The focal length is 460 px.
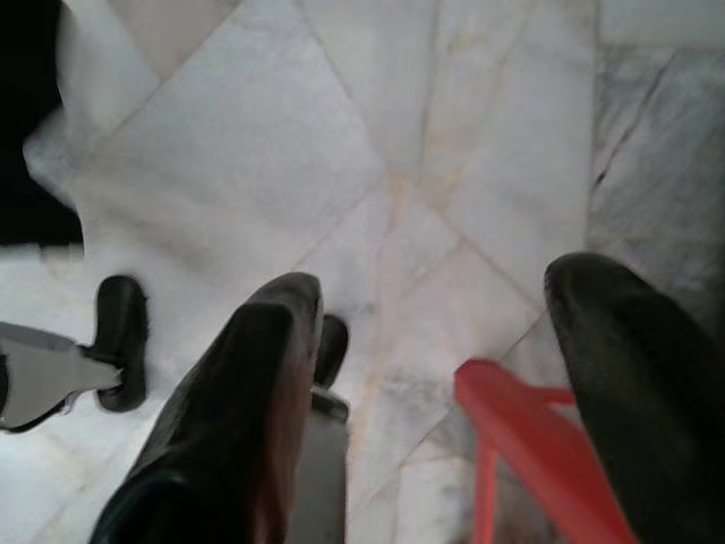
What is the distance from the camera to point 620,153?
668mm

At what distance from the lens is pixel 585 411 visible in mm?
85

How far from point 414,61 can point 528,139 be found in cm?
19.8

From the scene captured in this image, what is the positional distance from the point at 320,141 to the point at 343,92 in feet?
0.248

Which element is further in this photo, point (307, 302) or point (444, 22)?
point (444, 22)

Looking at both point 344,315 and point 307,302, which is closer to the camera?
point 307,302

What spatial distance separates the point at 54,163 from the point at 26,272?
160 mm

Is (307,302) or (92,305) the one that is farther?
(92,305)

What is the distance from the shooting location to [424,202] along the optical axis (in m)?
0.656

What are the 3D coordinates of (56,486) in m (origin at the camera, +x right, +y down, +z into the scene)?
(-0.451, 0.326, 0.675)

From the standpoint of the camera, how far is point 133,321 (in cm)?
63.0

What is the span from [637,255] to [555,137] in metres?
0.217

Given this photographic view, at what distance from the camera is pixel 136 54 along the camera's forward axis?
626 mm

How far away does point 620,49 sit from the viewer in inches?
25.87

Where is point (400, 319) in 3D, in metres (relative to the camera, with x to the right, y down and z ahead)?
(0.058, 0.076, 0.668)

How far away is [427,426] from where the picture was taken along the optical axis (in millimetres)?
684

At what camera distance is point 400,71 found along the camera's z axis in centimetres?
64.1

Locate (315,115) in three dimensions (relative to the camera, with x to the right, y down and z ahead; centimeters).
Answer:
(-6.3, -21.3, 64.1)

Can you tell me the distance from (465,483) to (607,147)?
0.546 m

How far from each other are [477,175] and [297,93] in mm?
280

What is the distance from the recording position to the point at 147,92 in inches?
24.82
